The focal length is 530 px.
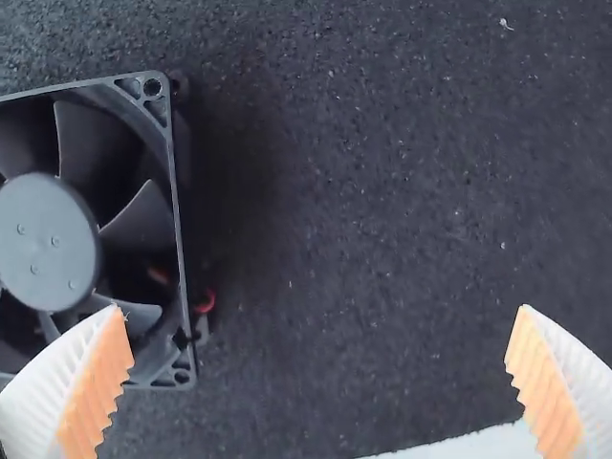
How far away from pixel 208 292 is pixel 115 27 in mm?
95

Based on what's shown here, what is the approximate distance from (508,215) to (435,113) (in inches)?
1.74

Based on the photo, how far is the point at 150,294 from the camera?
148 millimetres

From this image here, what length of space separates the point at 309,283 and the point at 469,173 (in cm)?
6.4

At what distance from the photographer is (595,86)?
158mm

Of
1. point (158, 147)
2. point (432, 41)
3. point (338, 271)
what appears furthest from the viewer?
point (338, 271)

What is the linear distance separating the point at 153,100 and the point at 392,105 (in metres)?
0.074

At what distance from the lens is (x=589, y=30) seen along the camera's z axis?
0.495 feet

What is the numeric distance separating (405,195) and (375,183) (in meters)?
0.011

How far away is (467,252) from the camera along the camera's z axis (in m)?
0.174

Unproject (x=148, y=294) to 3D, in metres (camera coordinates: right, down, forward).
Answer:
(-0.048, 0.016, 0.148)

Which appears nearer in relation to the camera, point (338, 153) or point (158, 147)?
point (158, 147)

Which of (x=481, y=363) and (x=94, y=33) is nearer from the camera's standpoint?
(x=94, y=33)

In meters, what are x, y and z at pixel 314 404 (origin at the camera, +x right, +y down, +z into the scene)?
(0.000, 0.062, 0.190)

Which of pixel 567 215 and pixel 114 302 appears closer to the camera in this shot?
pixel 114 302

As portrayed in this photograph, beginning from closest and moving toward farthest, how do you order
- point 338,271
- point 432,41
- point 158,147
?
1. point 158,147
2. point 432,41
3. point 338,271

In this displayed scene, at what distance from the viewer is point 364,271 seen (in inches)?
6.86

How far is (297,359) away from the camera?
18.4 cm

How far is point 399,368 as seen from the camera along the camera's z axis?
18.7 cm

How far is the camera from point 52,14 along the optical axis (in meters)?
0.141

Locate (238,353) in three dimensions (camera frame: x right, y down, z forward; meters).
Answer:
(-0.026, 0.040, 0.182)

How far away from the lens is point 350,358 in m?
0.184

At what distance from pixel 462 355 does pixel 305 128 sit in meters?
0.100
